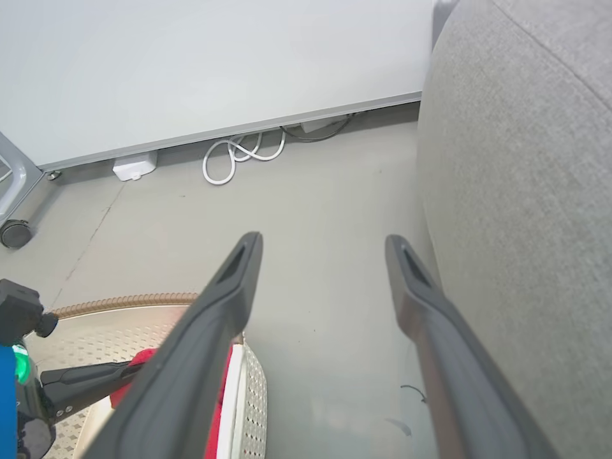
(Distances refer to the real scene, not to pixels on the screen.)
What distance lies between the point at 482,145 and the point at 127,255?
0.627 m

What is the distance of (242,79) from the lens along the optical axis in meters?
0.592

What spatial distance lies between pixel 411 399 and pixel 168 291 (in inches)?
16.04

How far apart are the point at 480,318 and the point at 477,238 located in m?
0.053

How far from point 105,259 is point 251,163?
0.347 meters

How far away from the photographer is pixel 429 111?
11.84 inches

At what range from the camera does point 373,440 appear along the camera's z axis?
33.5 centimetres

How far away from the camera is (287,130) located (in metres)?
0.737

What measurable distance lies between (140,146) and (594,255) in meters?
0.798

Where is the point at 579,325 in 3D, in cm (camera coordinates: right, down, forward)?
(10.4, 3.7, 10.8)

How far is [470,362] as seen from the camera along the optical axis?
5.9cm

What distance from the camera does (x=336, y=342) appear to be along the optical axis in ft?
1.359

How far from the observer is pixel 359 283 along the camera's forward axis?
1.513 ft

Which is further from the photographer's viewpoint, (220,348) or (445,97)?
(445,97)

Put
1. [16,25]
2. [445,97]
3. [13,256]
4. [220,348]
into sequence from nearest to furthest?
[220,348] → [445,97] → [16,25] → [13,256]

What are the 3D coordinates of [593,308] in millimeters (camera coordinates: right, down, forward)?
(105, 29, 104)

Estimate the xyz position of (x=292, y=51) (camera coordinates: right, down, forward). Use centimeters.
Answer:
(-2.4, -31.8, 55.0)

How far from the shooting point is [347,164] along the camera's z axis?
2.086ft

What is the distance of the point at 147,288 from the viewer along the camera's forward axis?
0.548m

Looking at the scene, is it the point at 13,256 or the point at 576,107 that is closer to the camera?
the point at 576,107

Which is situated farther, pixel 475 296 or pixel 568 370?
pixel 475 296

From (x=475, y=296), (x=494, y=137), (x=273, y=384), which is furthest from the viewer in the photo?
(x=273, y=384)

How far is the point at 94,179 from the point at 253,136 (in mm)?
425
